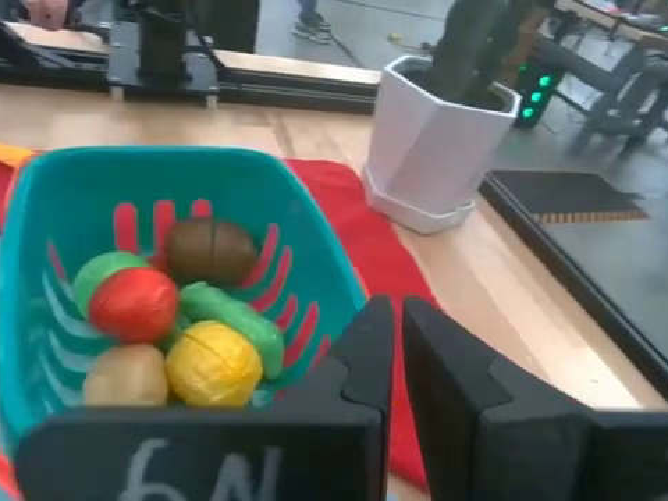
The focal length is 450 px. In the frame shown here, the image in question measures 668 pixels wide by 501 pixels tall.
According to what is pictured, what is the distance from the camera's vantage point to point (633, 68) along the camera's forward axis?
10.208 feet

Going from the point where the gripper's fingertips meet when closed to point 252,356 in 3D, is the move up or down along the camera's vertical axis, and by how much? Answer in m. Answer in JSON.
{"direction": "down", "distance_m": 0.044}

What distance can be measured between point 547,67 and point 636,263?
172.8 cm

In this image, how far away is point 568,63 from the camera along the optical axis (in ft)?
10.88

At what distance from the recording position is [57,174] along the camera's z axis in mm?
280

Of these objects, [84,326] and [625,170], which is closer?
[84,326]

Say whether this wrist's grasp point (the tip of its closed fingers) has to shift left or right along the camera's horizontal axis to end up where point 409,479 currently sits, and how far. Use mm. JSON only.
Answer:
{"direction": "right", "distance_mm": 31}

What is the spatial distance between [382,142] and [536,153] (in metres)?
3.26

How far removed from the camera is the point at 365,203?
486 millimetres

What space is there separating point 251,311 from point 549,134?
13.105 ft

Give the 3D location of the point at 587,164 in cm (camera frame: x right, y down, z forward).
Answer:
(195.2, -65.8, 336.3)

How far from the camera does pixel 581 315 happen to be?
0.44 meters

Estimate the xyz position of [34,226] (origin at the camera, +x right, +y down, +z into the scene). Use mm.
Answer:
(-161, -13, 248)

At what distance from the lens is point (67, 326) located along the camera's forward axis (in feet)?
0.93

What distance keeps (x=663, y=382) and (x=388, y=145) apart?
1.072 feet

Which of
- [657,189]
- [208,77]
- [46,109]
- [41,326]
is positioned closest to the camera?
[41,326]

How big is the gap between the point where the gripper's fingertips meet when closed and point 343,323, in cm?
14.7

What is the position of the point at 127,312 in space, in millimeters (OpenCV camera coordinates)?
(-113, 34, 252)

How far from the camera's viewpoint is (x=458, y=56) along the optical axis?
401mm

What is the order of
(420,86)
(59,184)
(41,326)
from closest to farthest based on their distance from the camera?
(41,326)
(59,184)
(420,86)

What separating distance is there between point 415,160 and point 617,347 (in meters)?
0.26

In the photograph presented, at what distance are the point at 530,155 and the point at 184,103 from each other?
3178 mm

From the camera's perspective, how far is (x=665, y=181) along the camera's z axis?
346.9 cm

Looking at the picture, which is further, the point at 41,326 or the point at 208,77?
the point at 208,77

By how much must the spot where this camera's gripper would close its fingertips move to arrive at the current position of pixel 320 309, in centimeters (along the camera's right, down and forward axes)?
(-2.3, 1.9, 17.2)

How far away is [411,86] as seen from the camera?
1.304ft

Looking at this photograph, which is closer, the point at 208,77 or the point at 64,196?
the point at 64,196
